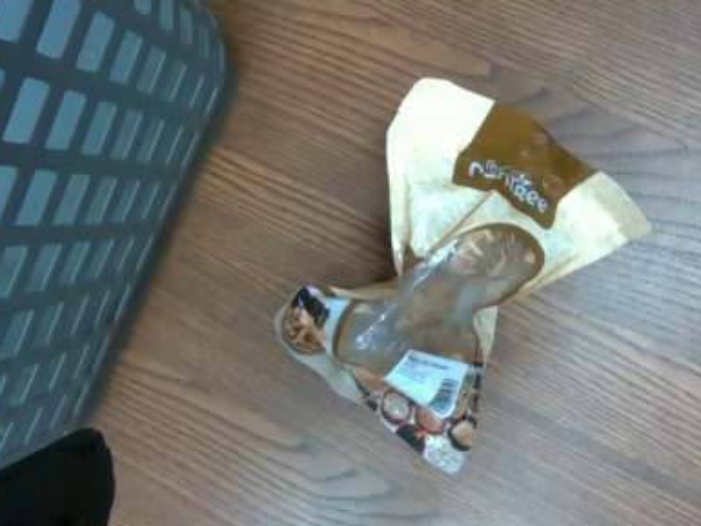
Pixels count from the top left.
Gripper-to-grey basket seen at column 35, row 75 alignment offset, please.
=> 154mm left, then 34mm up
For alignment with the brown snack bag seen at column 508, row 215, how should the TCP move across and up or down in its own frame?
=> 51mm right, then 50mm down
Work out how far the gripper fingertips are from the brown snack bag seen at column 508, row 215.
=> 242mm
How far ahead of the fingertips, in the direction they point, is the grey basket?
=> 174mm
